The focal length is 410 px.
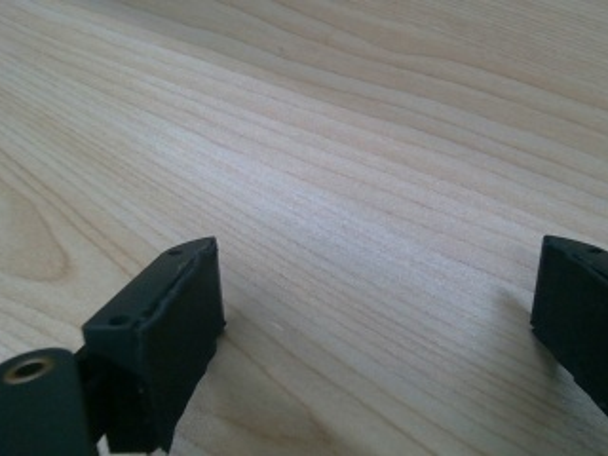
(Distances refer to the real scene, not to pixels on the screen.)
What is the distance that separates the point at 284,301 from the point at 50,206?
0.089m

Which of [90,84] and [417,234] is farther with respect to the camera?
[90,84]

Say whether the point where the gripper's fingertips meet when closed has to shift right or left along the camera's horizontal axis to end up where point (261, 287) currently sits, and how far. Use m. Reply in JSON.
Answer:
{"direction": "left", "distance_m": 0.032}

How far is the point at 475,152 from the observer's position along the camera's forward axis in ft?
0.481

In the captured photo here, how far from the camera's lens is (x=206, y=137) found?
16.0 cm

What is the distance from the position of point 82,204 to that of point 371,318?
0.346ft

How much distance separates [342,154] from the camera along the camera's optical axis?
0.495ft

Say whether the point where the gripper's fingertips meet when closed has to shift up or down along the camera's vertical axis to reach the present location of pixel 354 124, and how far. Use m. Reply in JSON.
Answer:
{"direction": "up", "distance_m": 0.046}

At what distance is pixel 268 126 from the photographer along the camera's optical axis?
0.160 metres

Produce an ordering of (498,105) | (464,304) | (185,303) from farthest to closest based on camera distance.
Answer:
(498,105), (464,304), (185,303)

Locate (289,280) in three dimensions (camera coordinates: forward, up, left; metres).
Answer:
(0.128, -0.016, 0.004)

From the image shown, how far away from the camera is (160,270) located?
80 millimetres

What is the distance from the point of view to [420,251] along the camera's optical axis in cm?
12.9

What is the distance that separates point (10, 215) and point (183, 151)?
0.199 feet

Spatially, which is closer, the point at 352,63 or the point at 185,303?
the point at 185,303

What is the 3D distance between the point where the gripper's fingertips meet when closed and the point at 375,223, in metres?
0.026

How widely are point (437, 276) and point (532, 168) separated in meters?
0.058

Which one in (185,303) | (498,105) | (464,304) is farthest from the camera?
(498,105)

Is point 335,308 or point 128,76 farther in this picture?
point 128,76

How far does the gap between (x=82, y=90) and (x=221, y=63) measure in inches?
2.25

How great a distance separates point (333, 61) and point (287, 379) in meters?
0.130

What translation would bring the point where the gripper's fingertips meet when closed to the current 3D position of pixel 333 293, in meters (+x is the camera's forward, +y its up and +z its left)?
(0.014, -0.013, 0.010)

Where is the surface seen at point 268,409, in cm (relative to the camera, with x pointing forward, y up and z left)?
(11.0, -4.8, 0.9)

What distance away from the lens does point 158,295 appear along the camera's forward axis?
0.233 ft

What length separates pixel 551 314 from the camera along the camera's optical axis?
8.4 cm

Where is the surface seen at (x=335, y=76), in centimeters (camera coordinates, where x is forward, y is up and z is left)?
(17.2, 6.3, -1.3)

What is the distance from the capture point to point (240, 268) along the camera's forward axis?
5.18 inches
